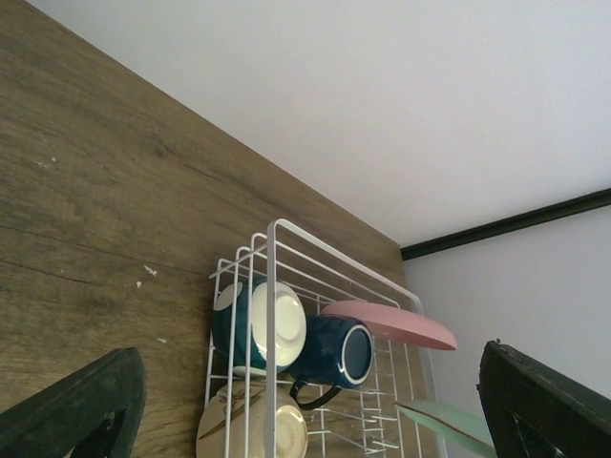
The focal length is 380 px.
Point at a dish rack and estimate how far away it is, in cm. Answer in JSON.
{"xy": [319, 279], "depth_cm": 64.0}
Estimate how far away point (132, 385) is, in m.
0.09
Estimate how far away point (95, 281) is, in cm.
33.3
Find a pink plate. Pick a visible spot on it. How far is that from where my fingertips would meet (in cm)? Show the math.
Where the fingertips would meet: pixel (311, 368), depth ~ 9.5 cm
Pink plate: pixel (397, 324), depth ~ 46.2 cm
Forward = object depth - fingertip depth = 46.2 - 9.5 = 36.7 cm
Right of the fingertips ~ 10.9 cm
Down from the fingertips ~ 8.0 cm
Distance = sqrt(forward**2 + right**2 + down**2) = sqrt(36.7**2 + 10.9**2 + 8.0**2) = 39.1 cm
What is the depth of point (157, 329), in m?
0.37
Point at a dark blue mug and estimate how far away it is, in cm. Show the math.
Pixel: (336, 357)
Edges: (315, 407), (347, 318)
Apparent size = sqrt((347 - 315)**2 + (407 - 318)**2) = 95 px
Actual size ~ 11.4 cm
Depth = focal length * actual size / apparent size = 380 * 11.4 / 95 = 45.6 cm
